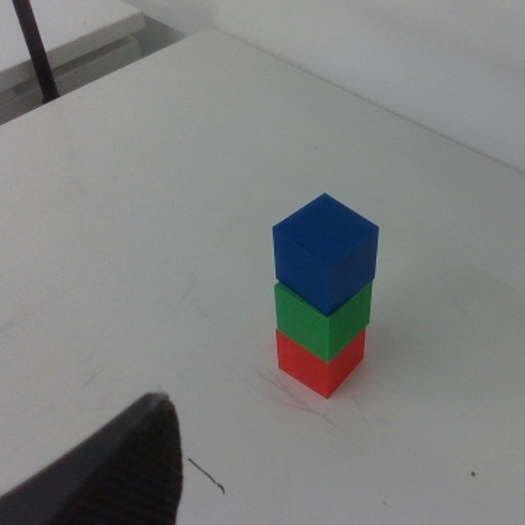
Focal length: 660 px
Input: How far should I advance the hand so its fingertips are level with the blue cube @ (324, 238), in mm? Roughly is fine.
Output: 292
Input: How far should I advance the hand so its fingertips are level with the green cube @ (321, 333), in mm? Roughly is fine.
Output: 309
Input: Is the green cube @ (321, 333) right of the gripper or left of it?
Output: left
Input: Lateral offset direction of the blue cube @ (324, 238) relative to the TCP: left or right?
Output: left
